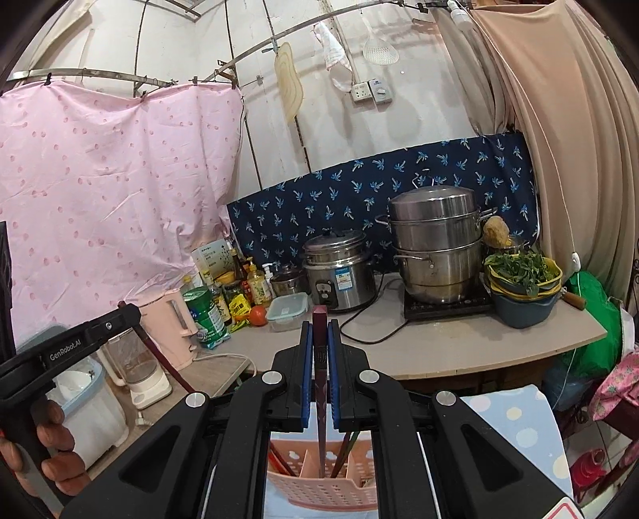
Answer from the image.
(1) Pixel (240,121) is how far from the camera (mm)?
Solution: 1125 mm.
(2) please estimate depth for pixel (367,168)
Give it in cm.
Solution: 94.3 cm.
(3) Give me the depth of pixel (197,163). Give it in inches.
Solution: 37.8 in.
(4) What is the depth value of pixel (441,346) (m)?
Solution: 0.563 m.
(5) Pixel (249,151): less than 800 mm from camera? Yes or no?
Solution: No.
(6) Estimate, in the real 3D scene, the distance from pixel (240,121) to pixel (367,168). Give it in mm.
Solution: 758 mm.
